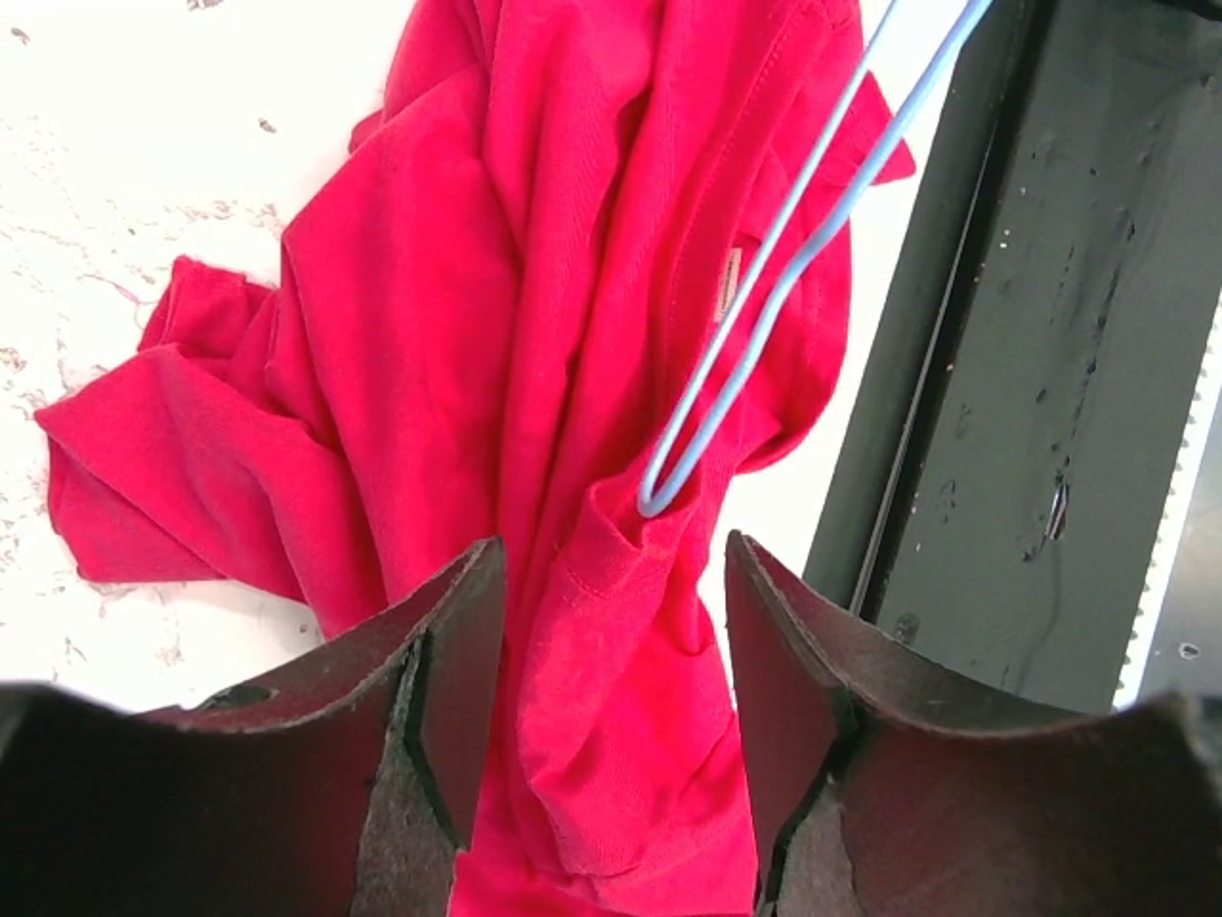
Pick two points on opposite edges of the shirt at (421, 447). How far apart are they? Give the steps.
True size ≈ 23.4 cm
Endpoints: (44, 430), (772, 463)
Apparent size = √((772 − 44)² + (463 − 430)²) = 729 px
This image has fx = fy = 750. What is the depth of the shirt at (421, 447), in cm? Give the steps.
Distance = focal length × true size ÷ apparent size = 750 × 23.4 ÷ 729 = 24.1 cm
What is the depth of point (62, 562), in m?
0.242
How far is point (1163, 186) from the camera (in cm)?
32.3
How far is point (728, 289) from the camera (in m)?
0.253
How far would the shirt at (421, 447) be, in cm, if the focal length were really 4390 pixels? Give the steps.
Distance = focal length × true size ÷ apparent size = 4390 × 23.4 ÷ 729 = 140.9 cm
